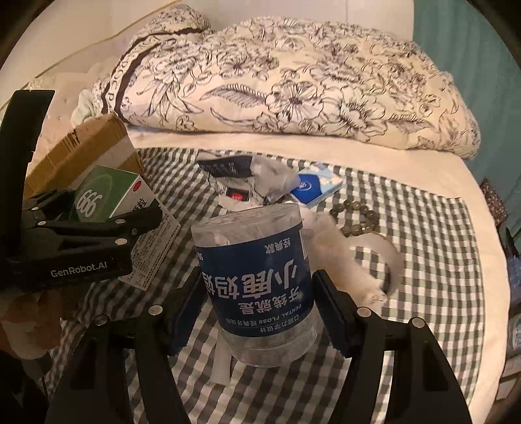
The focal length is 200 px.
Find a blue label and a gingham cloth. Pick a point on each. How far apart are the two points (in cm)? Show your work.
Blue label: at (257, 283), depth ≈ 8.9 cm
Gingham cloth: at (431, 227), depth ≈ 20.5 cm
Difference across the image ≈ 24.1 cm
Depth difference = 20.5 − 8.9 = 11.6 cm
Distance = √(difference across the image² + depth difference²) = √(24.1² + 11.6²) = 26.7 cm
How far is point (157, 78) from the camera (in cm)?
33.7
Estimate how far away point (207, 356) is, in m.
0.15
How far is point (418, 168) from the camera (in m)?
0.28
